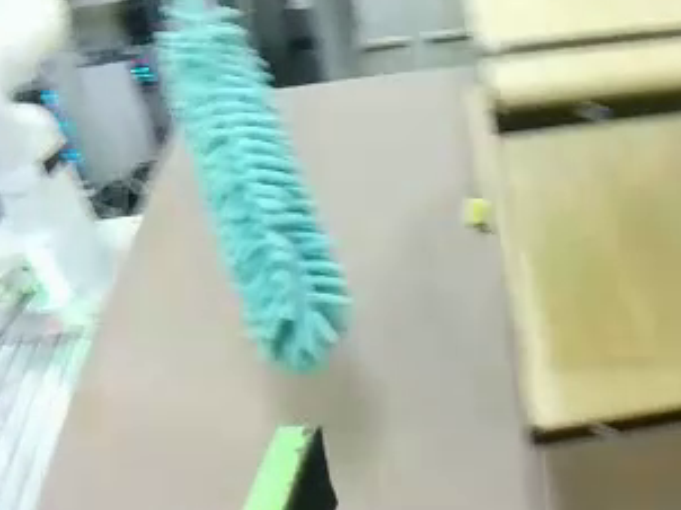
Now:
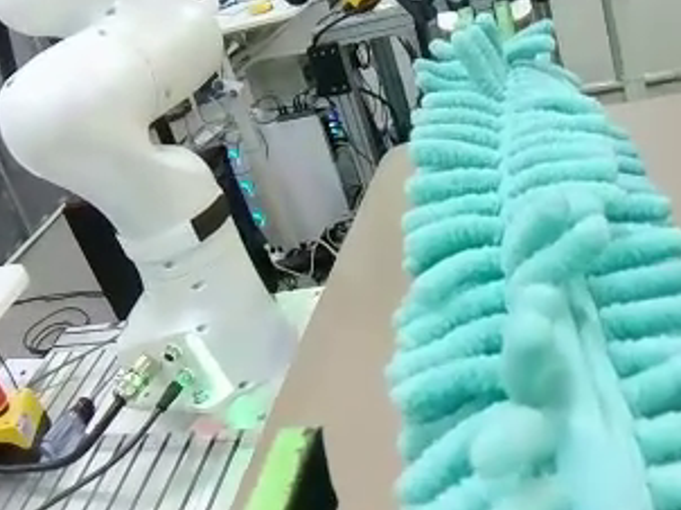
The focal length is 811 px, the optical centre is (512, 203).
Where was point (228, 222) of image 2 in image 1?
[63, 162]
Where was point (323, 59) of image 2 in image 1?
[132, 11]
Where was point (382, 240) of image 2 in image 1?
[181, 189]
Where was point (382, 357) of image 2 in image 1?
[183, 261]
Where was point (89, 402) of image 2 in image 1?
out of view
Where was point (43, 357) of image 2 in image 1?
out of view
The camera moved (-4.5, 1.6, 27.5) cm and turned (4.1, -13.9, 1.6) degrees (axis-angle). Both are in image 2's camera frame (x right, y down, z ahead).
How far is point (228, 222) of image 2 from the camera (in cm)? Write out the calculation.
In image 1: (63, 162)
Lens distortion: too large to triangulate
Estimated depth ~ 77.8 cm
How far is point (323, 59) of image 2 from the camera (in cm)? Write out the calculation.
In image 1: (132, 11)
Lens distortion: too large to triangulate
Estimated depth ~ 220.9 cm
